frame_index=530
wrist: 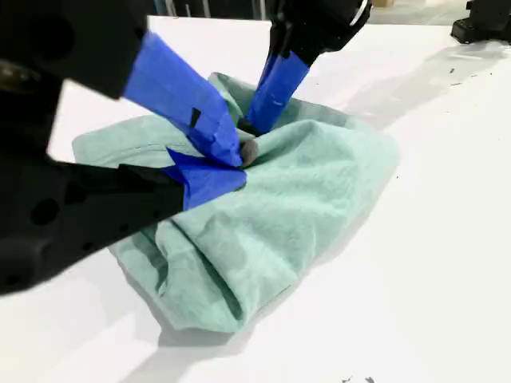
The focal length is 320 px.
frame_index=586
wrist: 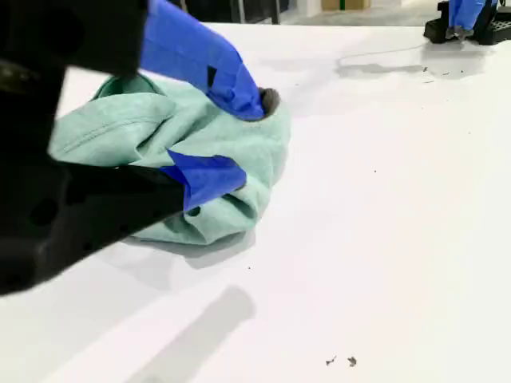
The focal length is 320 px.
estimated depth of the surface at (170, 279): 10.2 cm
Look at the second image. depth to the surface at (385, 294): 8.8 cm
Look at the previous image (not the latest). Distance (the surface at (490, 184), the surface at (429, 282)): 5.2 cm
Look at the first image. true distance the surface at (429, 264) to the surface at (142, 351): 8.5 cm
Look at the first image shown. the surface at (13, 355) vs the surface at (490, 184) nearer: the surface at (13, 355)
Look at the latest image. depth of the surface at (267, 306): 9.1 cm
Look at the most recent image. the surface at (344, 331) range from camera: 8.2 cm
